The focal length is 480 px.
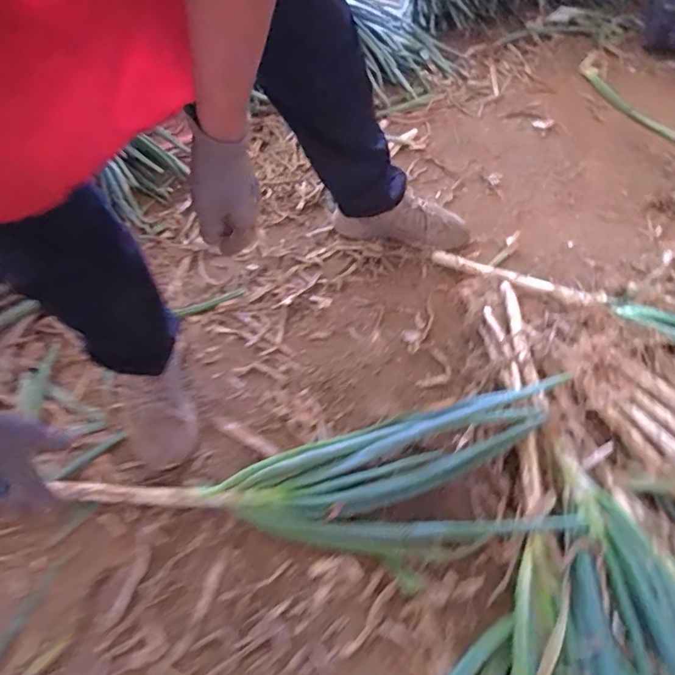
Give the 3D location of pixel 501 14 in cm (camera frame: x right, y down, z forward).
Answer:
(46.0, -90.6, 134.5)

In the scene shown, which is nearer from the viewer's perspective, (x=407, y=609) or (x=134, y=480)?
(x=407, y=609)

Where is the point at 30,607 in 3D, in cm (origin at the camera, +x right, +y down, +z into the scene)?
(-40.7, 35.8, 63.6)

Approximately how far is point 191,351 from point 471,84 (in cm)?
97.2

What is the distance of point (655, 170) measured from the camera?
1.036 meters

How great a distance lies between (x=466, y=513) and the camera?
63.5cm

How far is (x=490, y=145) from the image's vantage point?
1117mm

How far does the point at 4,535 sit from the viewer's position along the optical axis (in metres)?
0.681

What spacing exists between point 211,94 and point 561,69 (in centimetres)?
119.7

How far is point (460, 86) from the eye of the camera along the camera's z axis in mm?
1212

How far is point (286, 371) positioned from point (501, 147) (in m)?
0.746

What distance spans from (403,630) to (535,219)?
76.8cm

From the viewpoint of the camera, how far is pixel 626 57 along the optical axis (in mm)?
1245

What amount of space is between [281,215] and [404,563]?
2.251ft

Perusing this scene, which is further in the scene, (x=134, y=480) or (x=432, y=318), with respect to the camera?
(x=432, y=318)

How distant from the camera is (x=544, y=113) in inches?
45.09

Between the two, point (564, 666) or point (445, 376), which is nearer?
point (564, 666)

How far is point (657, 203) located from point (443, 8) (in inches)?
31.86

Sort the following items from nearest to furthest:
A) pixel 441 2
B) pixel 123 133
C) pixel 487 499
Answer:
1. pixel 123 133
2. pixel 487 499
3. pixel 441 2

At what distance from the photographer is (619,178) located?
3.362 ft

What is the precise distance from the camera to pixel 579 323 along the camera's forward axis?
748mm

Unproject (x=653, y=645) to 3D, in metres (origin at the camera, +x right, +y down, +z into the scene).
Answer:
(0.348, 0.339, 0.528)

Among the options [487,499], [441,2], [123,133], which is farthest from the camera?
[441,2]
